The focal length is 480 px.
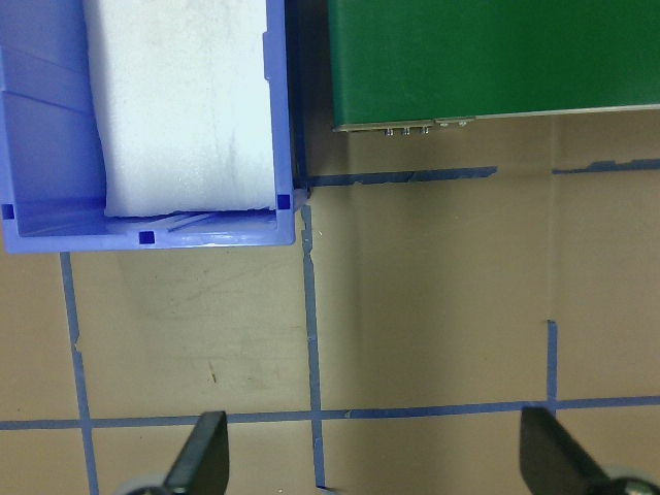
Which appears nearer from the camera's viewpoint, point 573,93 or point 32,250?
point 32,250

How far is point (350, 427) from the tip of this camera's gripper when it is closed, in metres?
0.358

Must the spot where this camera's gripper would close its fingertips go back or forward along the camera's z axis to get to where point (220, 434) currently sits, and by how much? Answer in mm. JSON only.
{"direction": "back", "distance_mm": 23}

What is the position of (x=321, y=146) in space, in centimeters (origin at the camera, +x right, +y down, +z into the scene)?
(-1.1, -9.7, 45.3)

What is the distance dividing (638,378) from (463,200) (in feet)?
0.847

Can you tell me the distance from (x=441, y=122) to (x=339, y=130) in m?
0.081

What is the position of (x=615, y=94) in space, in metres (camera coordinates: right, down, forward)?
(0.221, -0.121, 0.373)

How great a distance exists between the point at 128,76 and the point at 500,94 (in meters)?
0.312

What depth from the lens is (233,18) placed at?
1.334ft

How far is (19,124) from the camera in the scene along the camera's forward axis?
332 mm

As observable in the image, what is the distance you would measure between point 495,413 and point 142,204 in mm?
401

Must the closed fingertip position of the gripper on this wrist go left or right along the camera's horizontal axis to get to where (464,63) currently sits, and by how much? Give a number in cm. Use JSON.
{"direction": "right", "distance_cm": 9.0}

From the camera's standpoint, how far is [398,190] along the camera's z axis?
0.458 meters

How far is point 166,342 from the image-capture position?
48.4 cm

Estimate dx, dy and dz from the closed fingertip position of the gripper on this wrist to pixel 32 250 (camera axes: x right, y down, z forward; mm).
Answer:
(-219, -57, 168)

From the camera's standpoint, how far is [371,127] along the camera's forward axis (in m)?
0.379

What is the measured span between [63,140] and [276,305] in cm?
23.5

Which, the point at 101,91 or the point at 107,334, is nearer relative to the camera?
the point at 101,91

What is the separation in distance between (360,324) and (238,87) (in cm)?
25.0

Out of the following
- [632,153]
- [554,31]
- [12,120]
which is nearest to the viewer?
[12,120]

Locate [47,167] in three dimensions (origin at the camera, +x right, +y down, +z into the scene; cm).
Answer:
(-21.6, -6.2, 36.3)

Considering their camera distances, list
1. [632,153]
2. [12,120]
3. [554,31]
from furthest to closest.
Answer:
[632,153] → [554,31] → [12,120]

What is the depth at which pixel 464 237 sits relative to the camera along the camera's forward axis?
0.464 m

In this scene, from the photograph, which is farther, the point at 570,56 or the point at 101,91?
the point at 101,91

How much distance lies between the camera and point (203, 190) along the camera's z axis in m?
0.427

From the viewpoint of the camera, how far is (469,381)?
486 millimetres

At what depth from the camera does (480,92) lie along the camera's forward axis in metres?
0.373
